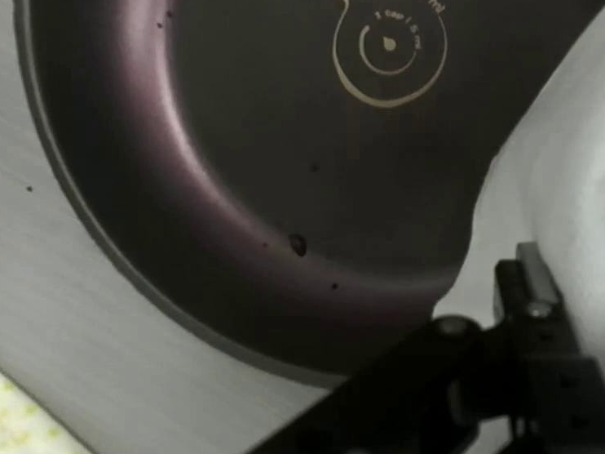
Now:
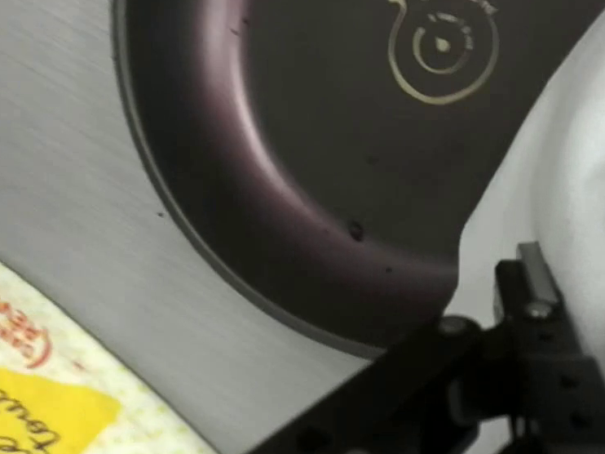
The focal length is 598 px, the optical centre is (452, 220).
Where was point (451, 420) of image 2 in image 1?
on the gripper
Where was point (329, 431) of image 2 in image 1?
on the gripper
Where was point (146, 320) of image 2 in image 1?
[10, 308]
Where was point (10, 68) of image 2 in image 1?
out of view
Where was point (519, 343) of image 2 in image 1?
on the gripper
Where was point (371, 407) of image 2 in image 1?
on the gripper
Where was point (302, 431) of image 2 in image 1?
on the gripper
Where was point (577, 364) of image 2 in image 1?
on the gripper
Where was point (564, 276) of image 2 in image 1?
on the gripper
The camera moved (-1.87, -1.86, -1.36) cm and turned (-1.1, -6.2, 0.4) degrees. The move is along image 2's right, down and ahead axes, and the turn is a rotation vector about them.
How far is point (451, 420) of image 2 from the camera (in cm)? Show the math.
Match in image 1: it moves with the camera, so can't triangulate
Depth by eye ≈ 12.1 cm
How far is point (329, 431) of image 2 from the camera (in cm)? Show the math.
Match in image 1: it moves with the camera, so can't triangulate
Depth by eye ≈ 9.2 cm
